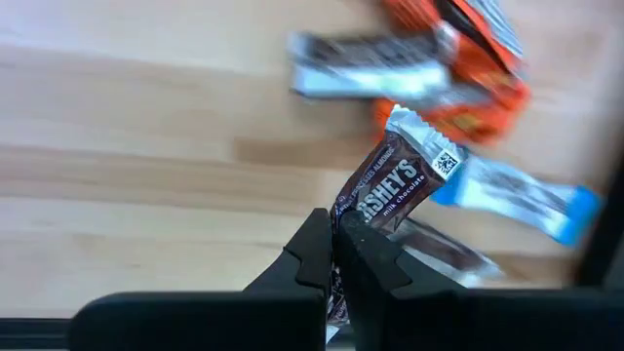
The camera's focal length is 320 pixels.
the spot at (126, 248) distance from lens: 7 in
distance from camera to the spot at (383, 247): 3 in
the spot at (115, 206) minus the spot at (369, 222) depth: 2 in
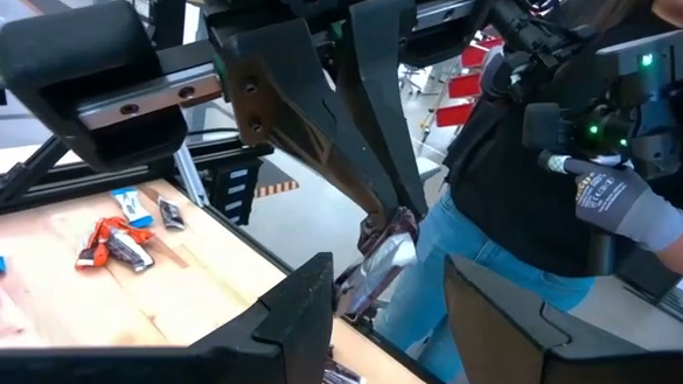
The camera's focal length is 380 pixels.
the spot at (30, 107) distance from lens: 4 in
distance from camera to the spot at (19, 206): 21 in
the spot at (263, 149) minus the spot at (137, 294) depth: 16 in
